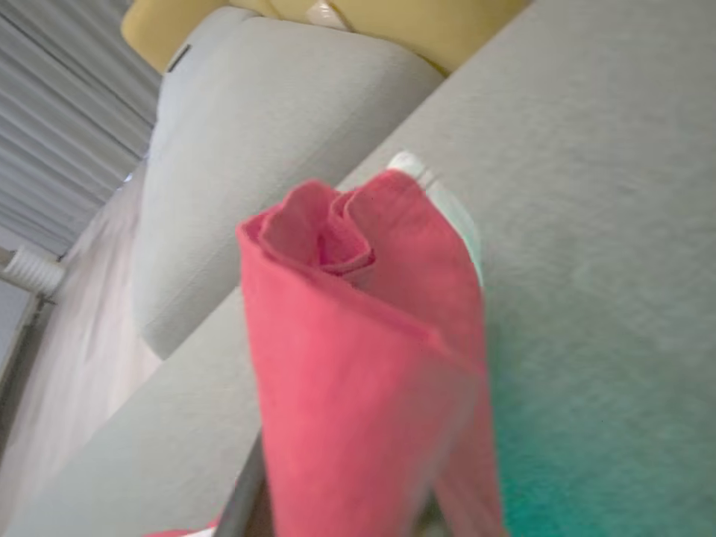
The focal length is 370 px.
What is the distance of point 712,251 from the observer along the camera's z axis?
0.128 metres

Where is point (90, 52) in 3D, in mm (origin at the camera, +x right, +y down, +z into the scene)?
(-1998, -1623, 2676)

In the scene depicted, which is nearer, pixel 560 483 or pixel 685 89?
pixel 560 483

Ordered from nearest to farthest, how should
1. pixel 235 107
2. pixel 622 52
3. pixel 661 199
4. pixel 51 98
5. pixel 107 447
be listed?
pixel 661 199 → pixel 622 52 → pixel 107 447 → pixel 235 107 → pixel 51 98

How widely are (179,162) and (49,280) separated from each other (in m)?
2.906

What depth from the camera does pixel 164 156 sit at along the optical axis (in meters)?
0.790

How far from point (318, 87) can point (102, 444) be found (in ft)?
1.585

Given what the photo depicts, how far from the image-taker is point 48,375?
1.763m

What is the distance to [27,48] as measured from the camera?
2504 mm

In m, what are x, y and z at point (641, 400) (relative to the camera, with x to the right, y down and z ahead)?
(0.088, 0.041, 0.116)

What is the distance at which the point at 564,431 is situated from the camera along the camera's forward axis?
12.2cm

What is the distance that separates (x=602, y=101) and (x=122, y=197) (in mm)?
3441

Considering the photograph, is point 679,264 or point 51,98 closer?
point 679,264

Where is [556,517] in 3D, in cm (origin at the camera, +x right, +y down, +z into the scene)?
(6.1, 7.7, 11.0)

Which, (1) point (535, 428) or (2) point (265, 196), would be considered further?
(2) point (265, 196)

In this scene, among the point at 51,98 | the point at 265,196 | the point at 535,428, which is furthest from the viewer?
the point at 51,98

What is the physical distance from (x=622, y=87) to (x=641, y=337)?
0.434ft

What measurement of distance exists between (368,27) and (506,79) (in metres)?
0.443

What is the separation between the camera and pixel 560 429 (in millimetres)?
123

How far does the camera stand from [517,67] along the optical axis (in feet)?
0.835

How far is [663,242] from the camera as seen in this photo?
139 mm

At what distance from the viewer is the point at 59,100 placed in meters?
2.730

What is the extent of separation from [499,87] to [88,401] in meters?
1.658
